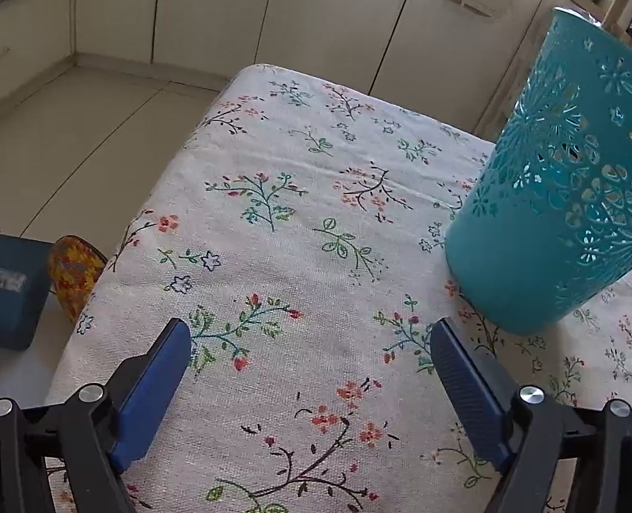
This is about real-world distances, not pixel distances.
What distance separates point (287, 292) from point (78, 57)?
1.384 metres

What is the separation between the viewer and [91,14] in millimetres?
790

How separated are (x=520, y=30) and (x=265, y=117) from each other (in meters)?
0.957

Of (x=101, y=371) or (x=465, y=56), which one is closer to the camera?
(x=101, y=371)

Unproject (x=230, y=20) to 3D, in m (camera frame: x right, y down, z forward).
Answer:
(-0.251, -0.694, 0.833)

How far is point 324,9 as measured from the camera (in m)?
0.787

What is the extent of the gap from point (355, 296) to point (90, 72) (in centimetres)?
134.9

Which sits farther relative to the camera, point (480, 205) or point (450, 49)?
point (450, 49)

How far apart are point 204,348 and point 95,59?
1.336 metres

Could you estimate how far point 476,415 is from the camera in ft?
0.264

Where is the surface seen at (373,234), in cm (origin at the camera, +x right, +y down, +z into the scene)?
(3.3, -1.3, 19.7)

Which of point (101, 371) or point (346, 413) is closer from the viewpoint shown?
point (101, 371)

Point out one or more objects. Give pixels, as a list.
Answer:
- pale handle [617, 12]

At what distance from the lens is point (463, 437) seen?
135mm

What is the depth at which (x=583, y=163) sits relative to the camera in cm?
10.8

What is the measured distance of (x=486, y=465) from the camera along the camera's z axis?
127mm

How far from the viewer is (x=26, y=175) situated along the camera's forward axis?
0.633 meters

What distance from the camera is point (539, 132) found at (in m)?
0.126
